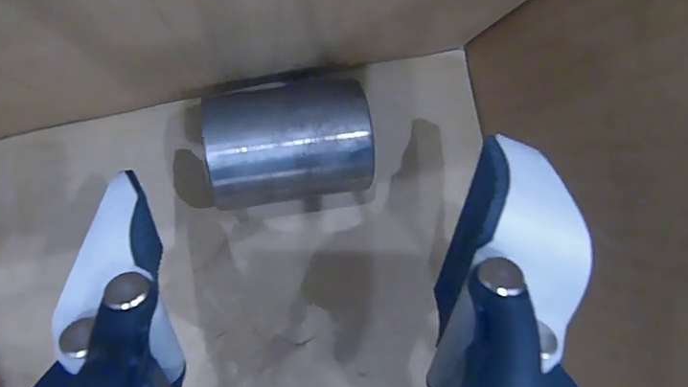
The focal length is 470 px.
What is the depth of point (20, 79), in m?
0.110
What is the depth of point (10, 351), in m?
0.164
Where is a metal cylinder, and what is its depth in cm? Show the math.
Position in the image: (286, 151)
Opposite edges: (203, 149), (372, 125)
Size in the image = √((372 - 203)² + (149 - 125)²) = 171 px
True size ≈ 5.2 cm
Depth = focal length × true size / size in the image = 470 × 5.2 / 171 = 14.3 cm
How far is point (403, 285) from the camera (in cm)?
17.7
